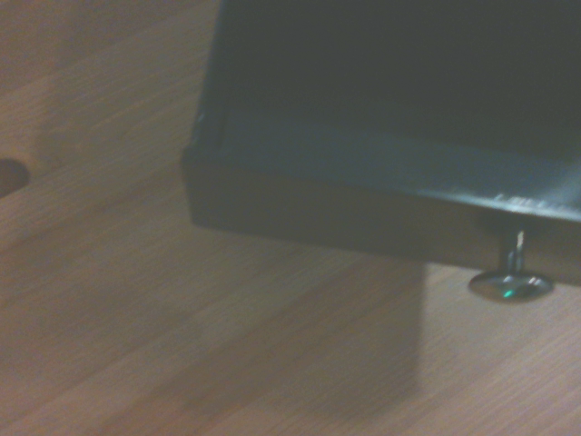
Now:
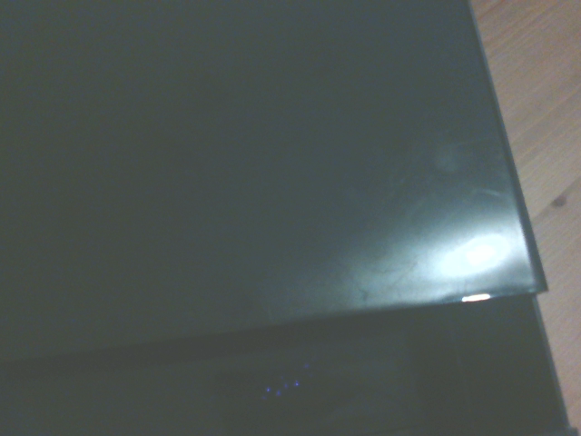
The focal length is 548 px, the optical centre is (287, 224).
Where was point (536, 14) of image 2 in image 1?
out of view
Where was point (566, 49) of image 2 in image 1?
out of view
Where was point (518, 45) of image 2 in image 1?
out of view
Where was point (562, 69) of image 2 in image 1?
out of view
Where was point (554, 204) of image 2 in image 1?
out of view
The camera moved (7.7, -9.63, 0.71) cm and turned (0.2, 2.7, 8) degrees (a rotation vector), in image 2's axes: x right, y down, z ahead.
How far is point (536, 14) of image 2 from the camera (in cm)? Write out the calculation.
Same point in image 1: out of view, so can't triangulate
Depth ~ 34.7 cm
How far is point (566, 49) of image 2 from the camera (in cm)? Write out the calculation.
Same point in image 1: out of view, so can't triangulate
Depth ~ 34.3 cm
